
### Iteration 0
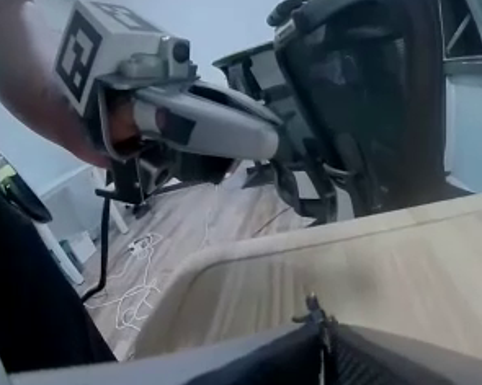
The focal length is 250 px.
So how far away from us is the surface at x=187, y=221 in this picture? 2395mm

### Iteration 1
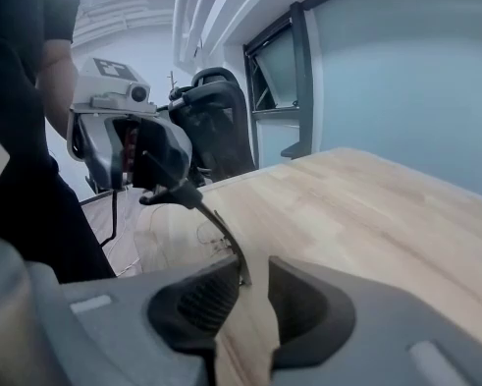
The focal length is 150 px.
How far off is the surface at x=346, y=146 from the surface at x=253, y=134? 1273mm
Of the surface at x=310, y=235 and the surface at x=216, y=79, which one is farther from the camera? The surface at x=216, y=79
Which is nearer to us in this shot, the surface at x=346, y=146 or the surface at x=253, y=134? The surface at x=346, y=146
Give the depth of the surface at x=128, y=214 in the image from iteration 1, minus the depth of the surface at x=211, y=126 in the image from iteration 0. 1616mm

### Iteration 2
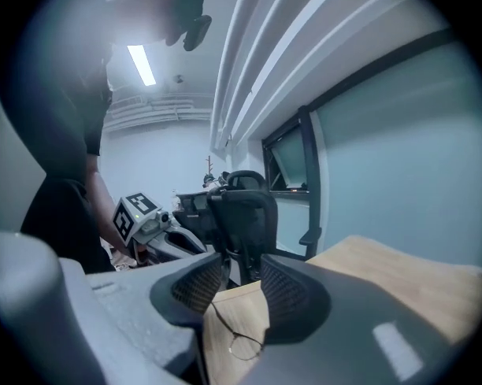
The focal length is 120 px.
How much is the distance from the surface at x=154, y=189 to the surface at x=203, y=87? 2400mm
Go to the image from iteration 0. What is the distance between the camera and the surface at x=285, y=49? 529mm
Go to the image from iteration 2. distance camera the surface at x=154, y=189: 2225mm
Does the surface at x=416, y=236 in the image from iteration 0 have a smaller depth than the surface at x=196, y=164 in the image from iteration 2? Yep
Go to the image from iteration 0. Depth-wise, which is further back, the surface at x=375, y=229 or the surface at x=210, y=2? The surface at x=210, y=2
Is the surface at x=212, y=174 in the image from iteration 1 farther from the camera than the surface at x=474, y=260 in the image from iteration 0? Yep
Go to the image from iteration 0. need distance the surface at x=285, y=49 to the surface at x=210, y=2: 2360mm
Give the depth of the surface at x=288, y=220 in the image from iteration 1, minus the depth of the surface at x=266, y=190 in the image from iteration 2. -302mm
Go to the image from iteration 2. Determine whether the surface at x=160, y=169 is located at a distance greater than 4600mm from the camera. Nope
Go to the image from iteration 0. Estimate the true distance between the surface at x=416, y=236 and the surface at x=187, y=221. 2318mm
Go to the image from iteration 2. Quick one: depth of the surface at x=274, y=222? 411mm
